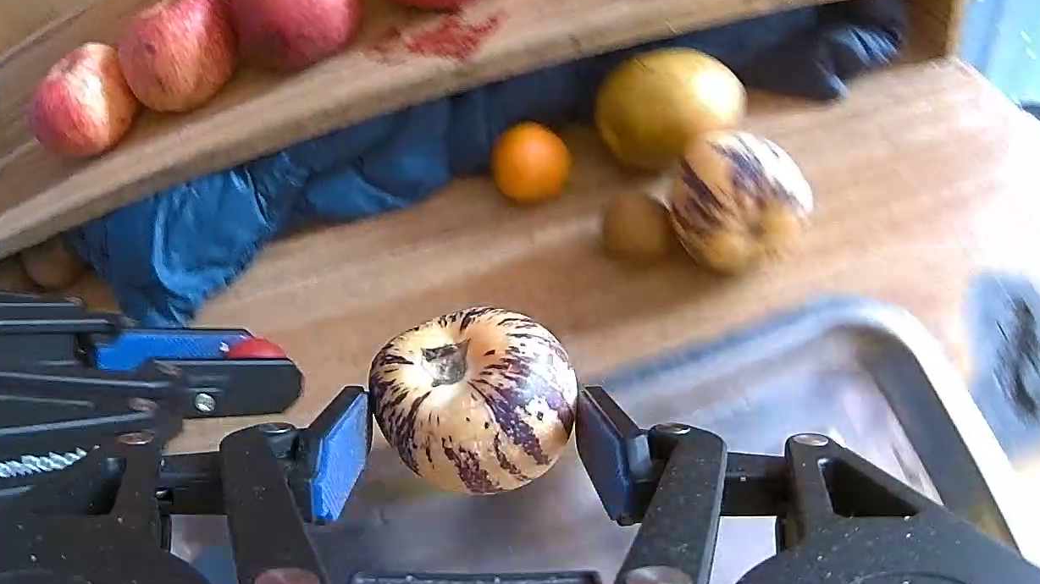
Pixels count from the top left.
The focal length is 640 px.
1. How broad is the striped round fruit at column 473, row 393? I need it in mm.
44
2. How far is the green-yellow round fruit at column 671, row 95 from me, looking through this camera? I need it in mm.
249
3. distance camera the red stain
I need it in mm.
280
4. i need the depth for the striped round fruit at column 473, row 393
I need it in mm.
131
